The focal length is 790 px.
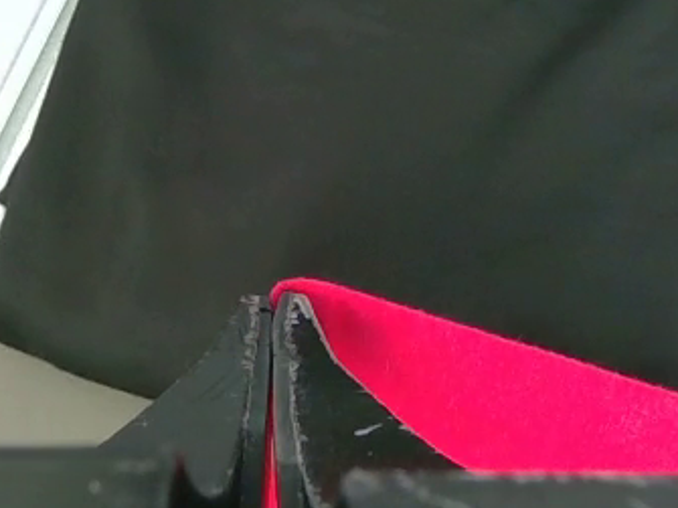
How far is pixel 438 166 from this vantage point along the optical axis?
0.240m

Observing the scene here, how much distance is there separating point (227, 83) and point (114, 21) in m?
0.045

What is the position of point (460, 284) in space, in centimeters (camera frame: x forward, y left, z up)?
(23.1, -3.4, -0.8)

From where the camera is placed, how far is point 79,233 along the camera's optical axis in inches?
9.48

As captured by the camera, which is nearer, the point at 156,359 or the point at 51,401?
the point at 156,359

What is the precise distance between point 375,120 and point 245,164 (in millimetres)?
42

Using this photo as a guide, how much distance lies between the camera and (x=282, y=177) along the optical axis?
0.788 ft

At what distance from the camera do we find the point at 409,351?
155 mm

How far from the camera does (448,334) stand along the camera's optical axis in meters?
0.155

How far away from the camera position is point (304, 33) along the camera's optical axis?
25.3 cm

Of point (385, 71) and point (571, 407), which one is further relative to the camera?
point (385, 71)

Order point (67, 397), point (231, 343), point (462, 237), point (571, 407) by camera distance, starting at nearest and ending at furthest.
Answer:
1. point (231, 343)
2. point (571, 407)
3. point (462, 237)
4. point (67, 397)

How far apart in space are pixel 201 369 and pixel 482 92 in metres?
0.166

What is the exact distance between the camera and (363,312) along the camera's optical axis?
15.3cm

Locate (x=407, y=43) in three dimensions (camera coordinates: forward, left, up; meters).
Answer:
(0.250, -0.021, 0.067)

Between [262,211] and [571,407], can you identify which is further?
[262,211]

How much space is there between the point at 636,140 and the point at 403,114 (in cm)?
6.8

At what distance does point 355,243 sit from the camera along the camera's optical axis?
0.235 m

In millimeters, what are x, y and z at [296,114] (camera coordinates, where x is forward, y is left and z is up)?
(246, 14, 44)

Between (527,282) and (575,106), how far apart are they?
0.056 m

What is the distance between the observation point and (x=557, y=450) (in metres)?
0.159

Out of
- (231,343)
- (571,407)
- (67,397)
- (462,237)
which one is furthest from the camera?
(67,397)
